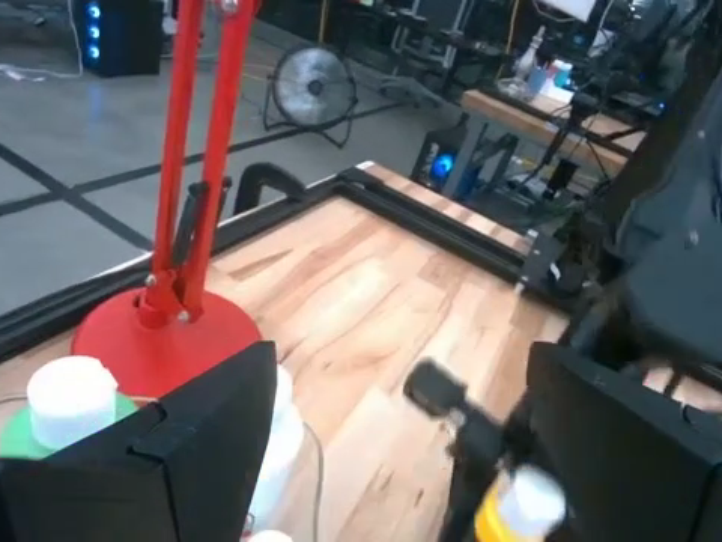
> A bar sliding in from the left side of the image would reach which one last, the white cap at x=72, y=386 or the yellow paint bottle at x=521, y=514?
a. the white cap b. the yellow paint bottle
b. the yellow paint bottle
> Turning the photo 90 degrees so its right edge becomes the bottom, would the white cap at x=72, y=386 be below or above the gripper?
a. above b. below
a. above
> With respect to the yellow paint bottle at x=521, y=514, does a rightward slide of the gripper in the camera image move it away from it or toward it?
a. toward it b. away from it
a. toward it
